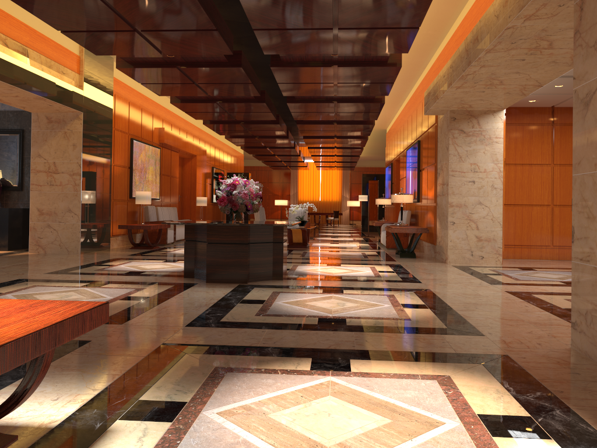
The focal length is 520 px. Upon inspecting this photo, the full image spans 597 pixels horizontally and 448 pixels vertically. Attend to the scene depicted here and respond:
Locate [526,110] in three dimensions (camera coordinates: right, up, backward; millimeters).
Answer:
(4492, 1830, -10194)

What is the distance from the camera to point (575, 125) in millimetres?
3555

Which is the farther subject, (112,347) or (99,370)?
(112,347)

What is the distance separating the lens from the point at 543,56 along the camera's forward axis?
596 cm

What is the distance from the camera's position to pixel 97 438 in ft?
6.78

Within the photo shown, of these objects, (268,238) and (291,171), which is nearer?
(268,238)

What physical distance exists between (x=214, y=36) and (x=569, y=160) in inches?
287

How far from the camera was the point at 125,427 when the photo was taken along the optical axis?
218 centimetres

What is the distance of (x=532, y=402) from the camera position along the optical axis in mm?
2525

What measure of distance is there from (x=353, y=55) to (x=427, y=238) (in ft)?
15.2

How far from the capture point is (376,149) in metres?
27.4

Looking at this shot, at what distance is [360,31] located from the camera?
679cm

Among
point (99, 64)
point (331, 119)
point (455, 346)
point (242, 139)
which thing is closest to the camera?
point (455, 346)

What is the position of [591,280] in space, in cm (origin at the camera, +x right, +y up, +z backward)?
(188, -50, -331)

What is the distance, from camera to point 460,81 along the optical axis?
7.17 m

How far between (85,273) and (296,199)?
27019mm

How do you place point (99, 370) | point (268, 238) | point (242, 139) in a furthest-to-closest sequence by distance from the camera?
point (242, 139)
point (268, 238)
point (99, 370)

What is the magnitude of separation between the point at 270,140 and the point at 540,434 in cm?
1599

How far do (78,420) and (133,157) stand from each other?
1093cm

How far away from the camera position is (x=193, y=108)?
12.3m

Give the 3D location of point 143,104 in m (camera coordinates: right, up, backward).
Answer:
(-4.00, 2.56, -13.34)

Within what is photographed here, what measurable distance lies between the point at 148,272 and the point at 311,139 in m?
10.8

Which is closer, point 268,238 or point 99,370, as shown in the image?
point 99,370
